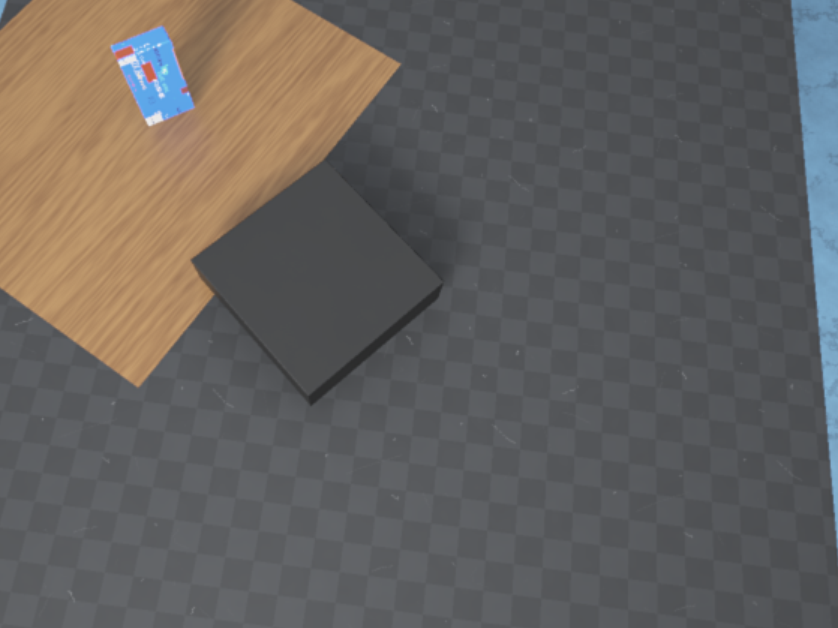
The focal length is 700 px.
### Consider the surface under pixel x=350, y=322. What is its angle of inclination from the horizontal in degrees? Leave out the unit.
0

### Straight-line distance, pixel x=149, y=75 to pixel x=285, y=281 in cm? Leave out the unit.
18

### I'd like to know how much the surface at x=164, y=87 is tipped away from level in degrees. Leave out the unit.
90

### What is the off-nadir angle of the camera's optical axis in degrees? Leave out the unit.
19

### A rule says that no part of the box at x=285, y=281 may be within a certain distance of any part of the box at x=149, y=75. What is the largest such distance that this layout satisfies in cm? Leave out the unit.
12

